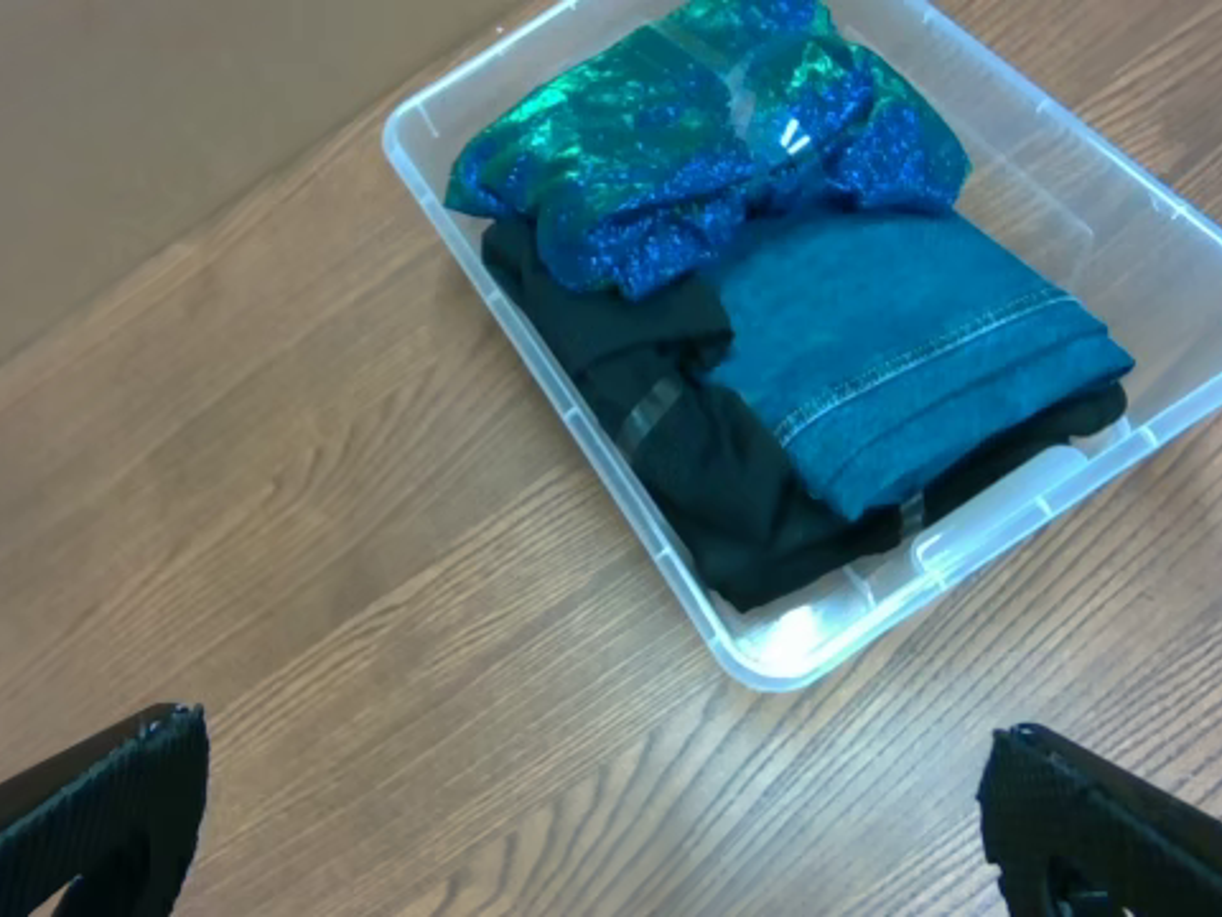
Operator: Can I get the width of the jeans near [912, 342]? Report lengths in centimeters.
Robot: About 15.2 cm.
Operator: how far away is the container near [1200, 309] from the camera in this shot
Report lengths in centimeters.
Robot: That's 36.3 cm.
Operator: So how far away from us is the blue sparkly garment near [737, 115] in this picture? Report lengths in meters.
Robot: Roughly 0.406 m from the viewpoint.
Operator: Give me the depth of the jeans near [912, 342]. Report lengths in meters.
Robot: 0.391 m.
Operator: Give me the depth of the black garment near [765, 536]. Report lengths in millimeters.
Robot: Roughly 393 mm.
